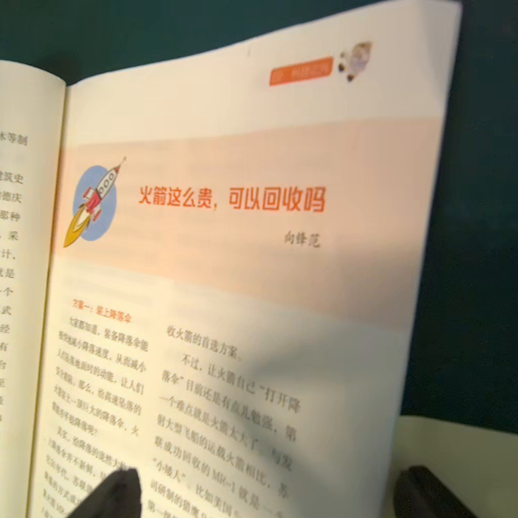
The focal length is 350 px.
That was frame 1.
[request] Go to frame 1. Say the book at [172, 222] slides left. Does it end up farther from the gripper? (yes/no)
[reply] yes
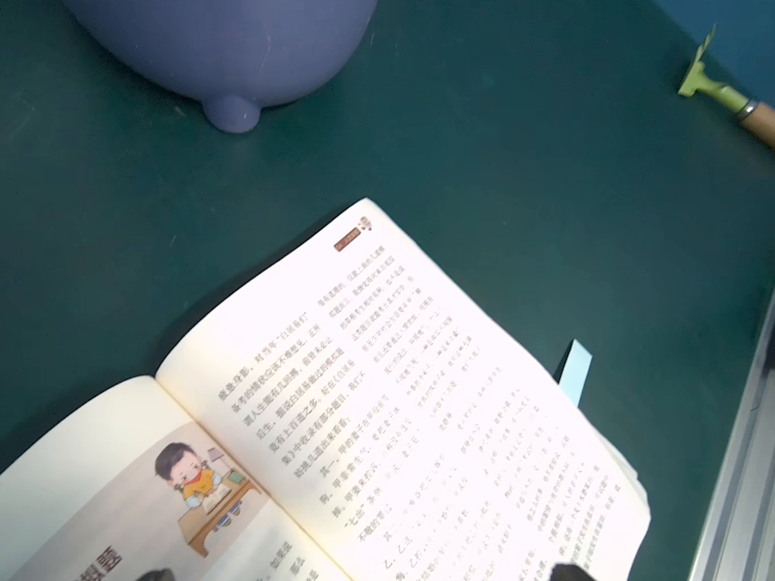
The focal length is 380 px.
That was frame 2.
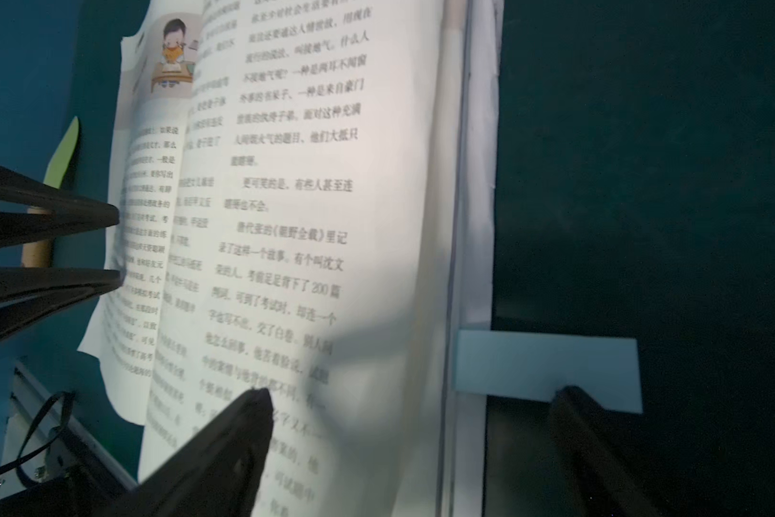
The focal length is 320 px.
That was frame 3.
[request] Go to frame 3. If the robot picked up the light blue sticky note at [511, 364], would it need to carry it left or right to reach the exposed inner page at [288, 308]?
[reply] left
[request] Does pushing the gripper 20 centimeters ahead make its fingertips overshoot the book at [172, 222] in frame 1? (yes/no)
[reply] yes
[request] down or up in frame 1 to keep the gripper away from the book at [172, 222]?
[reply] down
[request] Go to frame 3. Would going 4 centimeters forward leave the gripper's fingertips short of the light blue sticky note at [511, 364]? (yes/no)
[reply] no
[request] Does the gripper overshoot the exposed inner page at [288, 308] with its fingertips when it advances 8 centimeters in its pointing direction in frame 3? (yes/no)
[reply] yes
